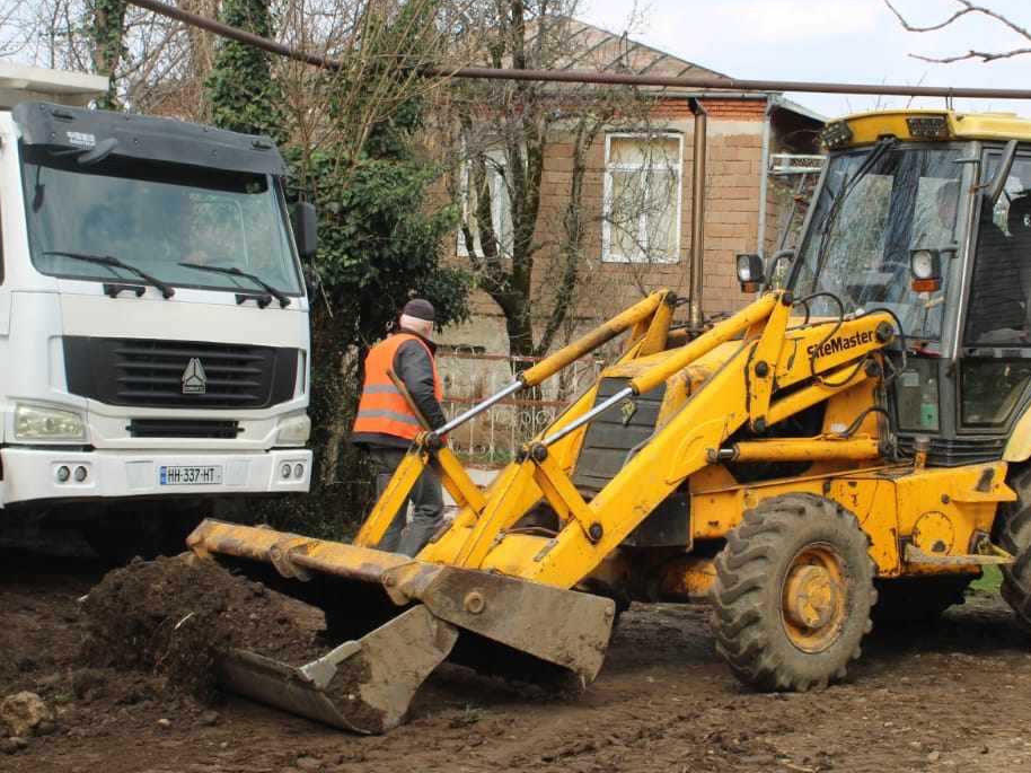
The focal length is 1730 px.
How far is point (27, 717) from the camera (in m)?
7.00
